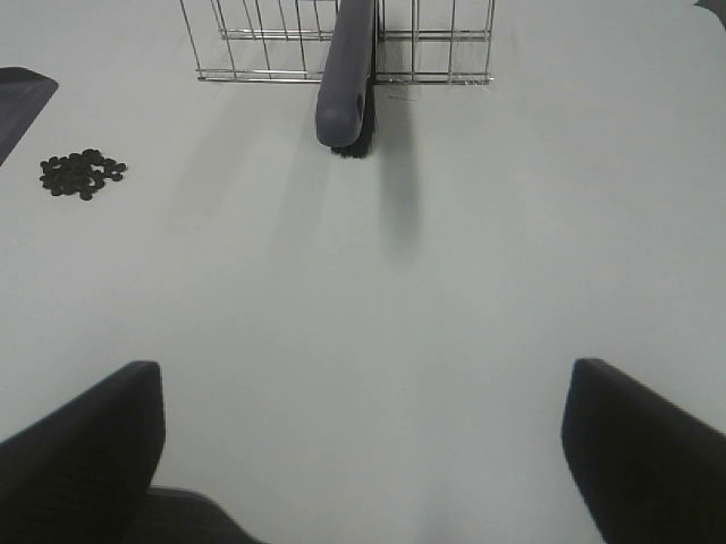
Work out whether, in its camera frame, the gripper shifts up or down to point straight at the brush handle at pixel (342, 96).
up
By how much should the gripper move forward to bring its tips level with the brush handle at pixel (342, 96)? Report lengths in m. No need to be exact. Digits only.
0.25
